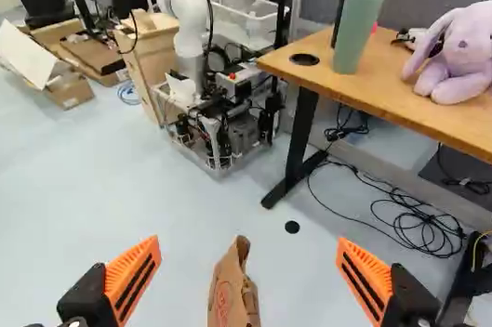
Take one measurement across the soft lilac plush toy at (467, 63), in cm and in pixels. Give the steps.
Actual span ≈ 18.1 cm
Edges: (459, 9), (473, 96)
Span in the image = √((473 - 459)² + (96 - 9)²) = 88 px
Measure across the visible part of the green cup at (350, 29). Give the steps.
Actual span ≈ 7.6 cm
Edges: (339, 25), (368, 36)
Span in the image = √((368 - 339)² + (36 - 25)²) = 31 px
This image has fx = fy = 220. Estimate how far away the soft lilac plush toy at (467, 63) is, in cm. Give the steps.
Distance from the camera = focal length · actual span / span in the image = 220 · 18.1 / 88 = 45.3 cm
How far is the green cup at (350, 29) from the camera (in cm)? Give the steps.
Distance from the camera = focal length · actual span / span in the image = 220 · 7.6 / 31 = 53.9 cm
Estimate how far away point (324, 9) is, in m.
1.027
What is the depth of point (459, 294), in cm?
85.0
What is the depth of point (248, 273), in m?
0.959
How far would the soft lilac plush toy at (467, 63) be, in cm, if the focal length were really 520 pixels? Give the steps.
Distance from the camera = focal length · actual span / span in the image = 520 · 18.1 / 88 = 107.0 cm
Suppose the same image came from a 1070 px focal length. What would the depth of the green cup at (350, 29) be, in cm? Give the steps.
Distance from the camera = focal length · actual span / span in the image = 1070 · 7.6 / 31 = 262.3 cm
